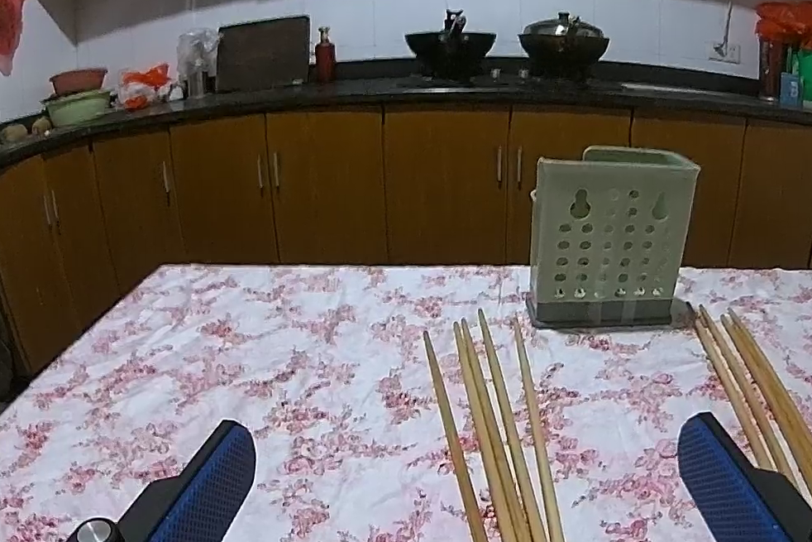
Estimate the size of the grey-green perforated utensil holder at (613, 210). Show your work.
Physical size: about 15.3 cm
Edge pixels: (609, 326), (618, 147)
Size in the image = sqrt((618 - 609)^2 + (326 - 147)^2) = 179 px
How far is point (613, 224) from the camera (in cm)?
38.9
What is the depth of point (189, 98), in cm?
179.0
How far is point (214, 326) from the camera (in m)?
0.42
